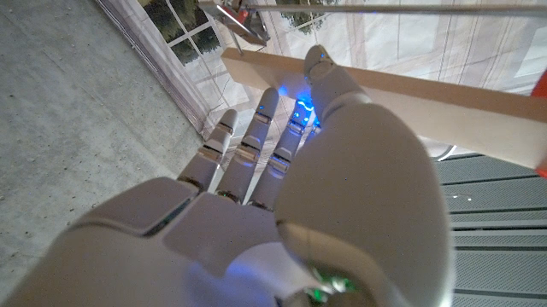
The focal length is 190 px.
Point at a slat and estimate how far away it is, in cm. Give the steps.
Position in the image: (498, 199)
Endpoints: (494, 182), (495, 209)
Size in pixels = sqrt((495 - 494)^2 + (209 - 182)^2) = 27 px
Real size: about 16.2 cm
Depth = focal length * real size / size in pixels = 190 * 16.2 / 27 = 114.0 cm
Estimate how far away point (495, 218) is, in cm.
114.5
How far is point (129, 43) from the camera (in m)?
0.650
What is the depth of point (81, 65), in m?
0.521
